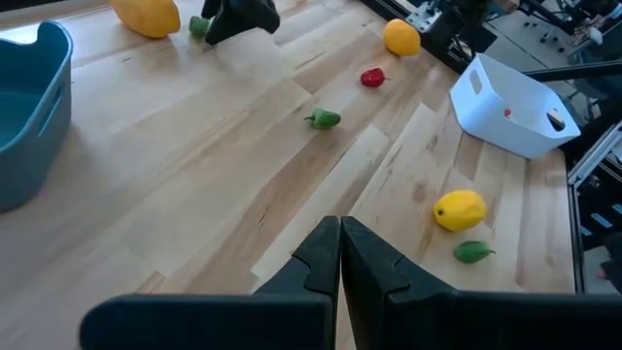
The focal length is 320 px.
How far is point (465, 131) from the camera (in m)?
0.546
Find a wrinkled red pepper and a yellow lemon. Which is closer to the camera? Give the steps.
Wrinkled red pepper: at (372, 77), depth ≈ 49.7 cm
Yellow lemon: at (461, 205), depth ≈ 36.5 cm
Depths: 36.5 < 49.7
Closer: yellow lemon
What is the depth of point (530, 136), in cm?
52.8
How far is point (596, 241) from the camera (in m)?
0.711
